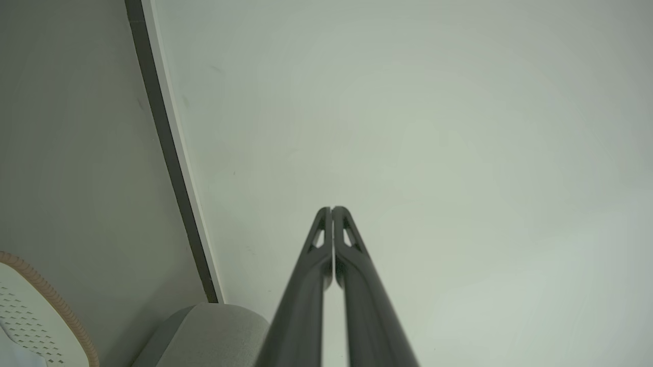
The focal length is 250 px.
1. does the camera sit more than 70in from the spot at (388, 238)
Nope
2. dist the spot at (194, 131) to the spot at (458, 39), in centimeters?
69.1
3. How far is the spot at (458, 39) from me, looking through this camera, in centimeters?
55.0
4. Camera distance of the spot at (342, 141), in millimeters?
664
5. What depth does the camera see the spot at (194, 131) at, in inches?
26.4
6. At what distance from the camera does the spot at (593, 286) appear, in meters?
0.831
